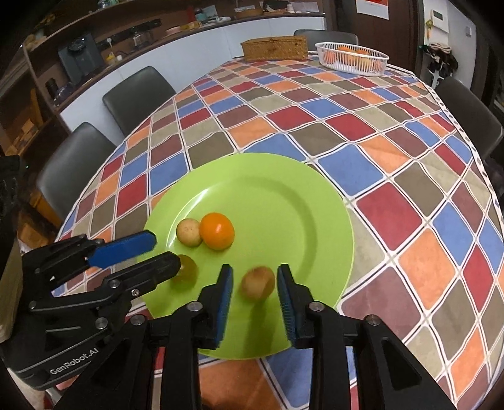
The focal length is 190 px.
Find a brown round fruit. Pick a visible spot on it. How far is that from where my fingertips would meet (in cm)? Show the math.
Where the fingertips would meet: at (256, 271), depth: about 12.9 cm
Brown round fruit: at (258, 282), depth: about 14.5 cm
Forward = object depth - fingertip depth = 14.5 - 12.9 = 1.6 cm
Right of the fingertips: about 0.1 cm
Down from the fingertips: about 1.4 cm
Straight-line distance = sqrt(forward^2 + right^2 + down^2) = sqrt(1.6^2 + 0.1^2 + 1.4^2) = 2.1 cm
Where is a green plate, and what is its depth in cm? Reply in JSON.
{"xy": [287, 215], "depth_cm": 19.5}
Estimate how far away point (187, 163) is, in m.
0.284
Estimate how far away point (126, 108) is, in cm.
69.6
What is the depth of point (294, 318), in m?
0.076
